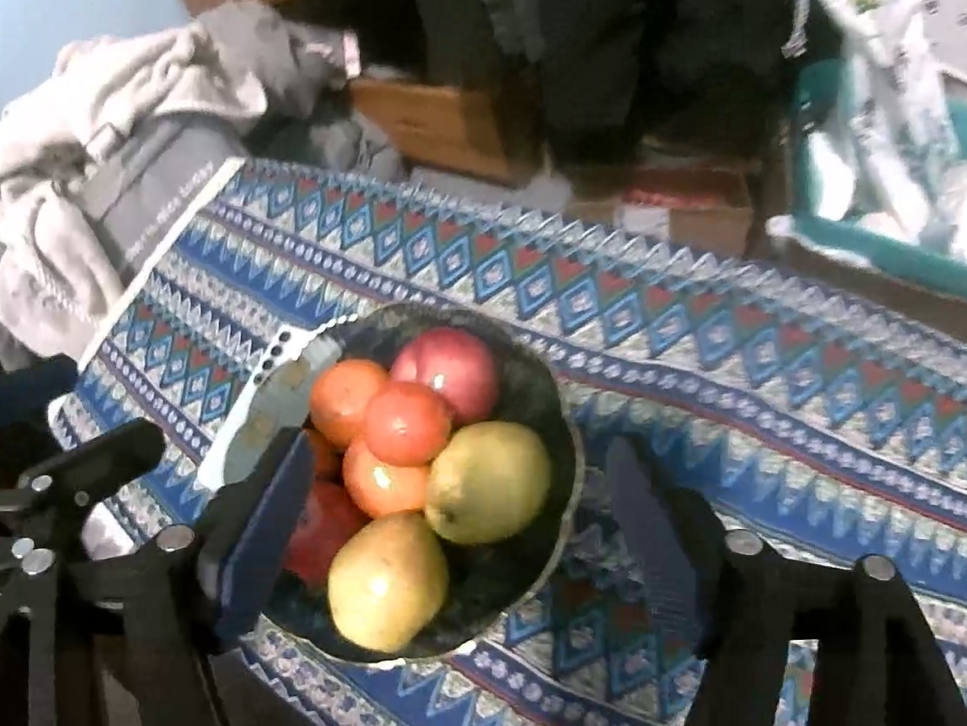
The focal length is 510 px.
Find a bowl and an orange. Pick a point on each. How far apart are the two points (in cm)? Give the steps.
Bowl: pixel (495, 578), depth ≈ 25.2 cm
Orange: pixel (343, 391), depth ≈ 33.4 cm
Difference across the image ≈ 13.4 cm
Depth difference = 33.4 - 25.2 = 8.2 cm
Total distance = √(difference across the image² + depth difference²) = √(13.4² + 8.2²) = 15.7 cm
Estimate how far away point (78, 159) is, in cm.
53.0
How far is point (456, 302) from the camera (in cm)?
40.6
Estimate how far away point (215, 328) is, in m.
0.465
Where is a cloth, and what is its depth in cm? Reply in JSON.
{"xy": [825, 421], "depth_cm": 26.6}
